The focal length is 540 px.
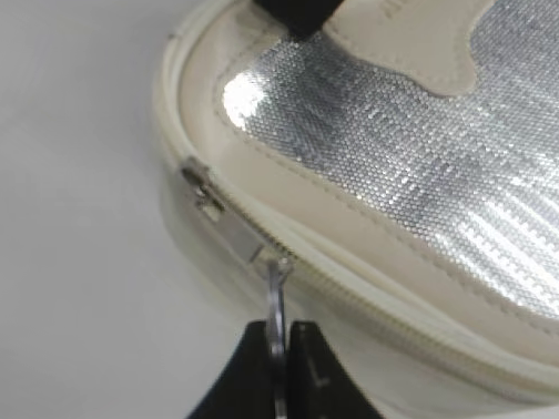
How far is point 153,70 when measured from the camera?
0.860 feet

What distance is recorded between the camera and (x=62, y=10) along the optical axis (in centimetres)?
26.6

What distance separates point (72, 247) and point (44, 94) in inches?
2.95

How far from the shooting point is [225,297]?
9.23 inches

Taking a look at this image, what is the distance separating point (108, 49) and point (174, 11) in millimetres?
38

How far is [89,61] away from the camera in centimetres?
26.0

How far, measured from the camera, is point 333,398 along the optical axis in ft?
0.28

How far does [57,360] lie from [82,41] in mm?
149

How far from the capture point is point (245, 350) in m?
0.10

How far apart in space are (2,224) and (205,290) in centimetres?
9.1

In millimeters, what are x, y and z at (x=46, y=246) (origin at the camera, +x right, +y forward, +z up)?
(-99, 231, -16)

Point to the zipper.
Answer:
[276,296]

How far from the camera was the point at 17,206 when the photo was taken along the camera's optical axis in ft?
0.77

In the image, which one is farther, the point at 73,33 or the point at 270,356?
the point at 73,33

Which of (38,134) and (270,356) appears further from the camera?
(38,134)

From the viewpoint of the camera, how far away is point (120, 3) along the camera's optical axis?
0.27 meters

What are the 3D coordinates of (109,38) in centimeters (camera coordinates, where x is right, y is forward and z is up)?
(-8.3, 26.5, 8.3)
